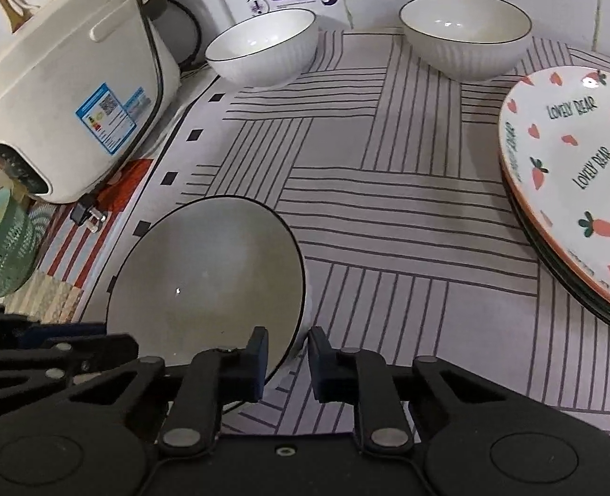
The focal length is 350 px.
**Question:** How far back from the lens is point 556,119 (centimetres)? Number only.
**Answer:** 18.8

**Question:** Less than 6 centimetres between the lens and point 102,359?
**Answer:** No.

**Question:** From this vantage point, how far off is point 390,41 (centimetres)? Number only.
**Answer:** 32.8

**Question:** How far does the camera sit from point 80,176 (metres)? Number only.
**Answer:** 0.307

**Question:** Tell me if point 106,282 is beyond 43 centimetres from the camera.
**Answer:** No.

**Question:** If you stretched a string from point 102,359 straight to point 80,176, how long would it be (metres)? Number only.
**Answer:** 0.254

